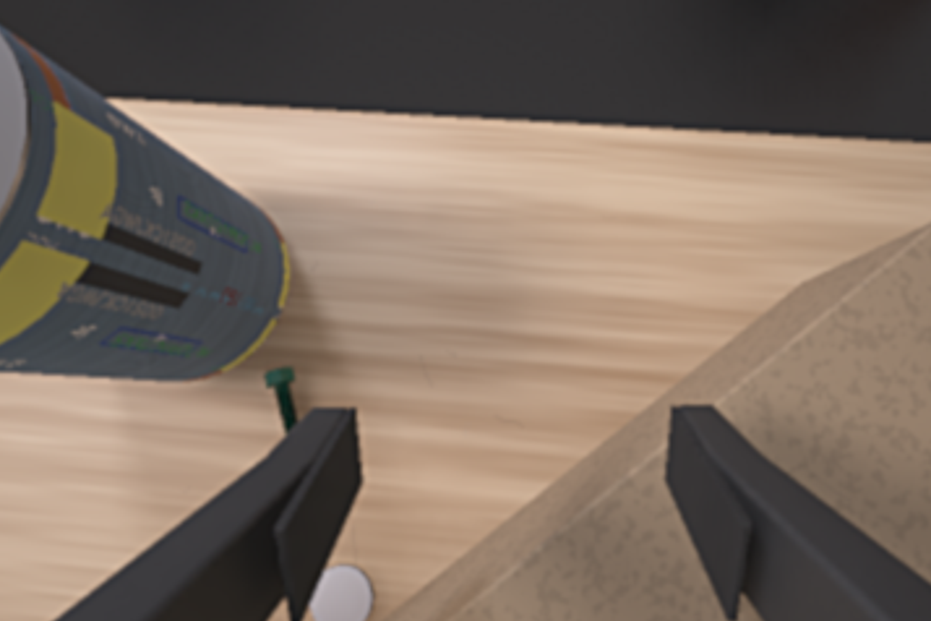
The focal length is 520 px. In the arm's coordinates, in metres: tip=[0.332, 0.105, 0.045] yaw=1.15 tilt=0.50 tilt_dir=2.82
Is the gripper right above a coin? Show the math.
Coin: at (342, 598)
Spot straight below the gripper: (526, 425)
Gap right in the image ≈ -0.061 m
Gap up in the image ≈ -0.056 m
Image right, in the arm's axes = (cos(yaw), sin(yaw)) = (cos(1.15), sin(1.15)) = (0.408, 0.913)
Image up, in the arm's axes = (-sin(yaw), cos(yaw)) = (-0.913, 0.408)
Move = gap right × image right + gap up × image up = -0.061 × (0.408, 0.913) + (-0.056) × (-0.913, 0.408) = (0.026, -0.079) m
Target = tip + move = (0.332, 0.105) + (0.026, -0.079) = (0.358, 0.026) m
Distance to move = √(0.026² + (-0.079)²) = 0.083 m
Lined up (within 0.02 m)? 0.083 ≥ 0.02, so no
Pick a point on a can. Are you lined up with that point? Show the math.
Can: at (35, 215)
Spot straight below the gripper: (526, 425)
Gap right in the image ≈ -0.089 m
Gap up in the image ≈ 0.042 m
Image right, in the arm's axes = (cos(yaw), sin(yaw)) = (cos(1.15), sin(1.15)) = (0.408, 0.913)
Image up, in the arm's axes = (-sin(yaw), cos(yaw)) = (-0.913, 0.408)
Move = gap right × image right + gap up × image up = -0.089 × (0.408, 0.913) + 0.042 × (-0.913, 0.408) = (-0.075, -0.064) m
Target = tip + move = (0.332, 0.105) + (-0.075, -0.064) = (0.257, 0.041) m
Distance to move = √((-0.075)² + (-0.064)²) = 0.099 m
Lined up (within 0.02 m)? 0.099 ≥ 0.02, so no
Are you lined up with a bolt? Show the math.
Bolt: at (282, 395)
Spot straight below the gripper: (526, 425)
Gap right in the image ≈ -0.085 m
Gap up in the image ≈ 0.010 m
Image right, in the arm's axes = (cos(yaw), sin(yaw)) = (cos(1.15), sin(1.15)) = (0.408, 0.913)
Image up, in the arm's axes = (-sin(yaw), cos(yaw)) = (-0.913, 0.408)
Move = gap right × image right + gap up × image up = -0.085 × (0.408, 0.913) + 0.010 × (-0.913, 0.408) = (-0.044, -0.074) m
Target = tip + move = (0.332, 0.105) + (-0.044, -0.074) = (0.288, 0.031) m
Distance to move = √((-0.044)² + (-0.074)²) = 0.086 m
Lined up (within 0.02 m)? 0.086 ≥ 0.02, so no
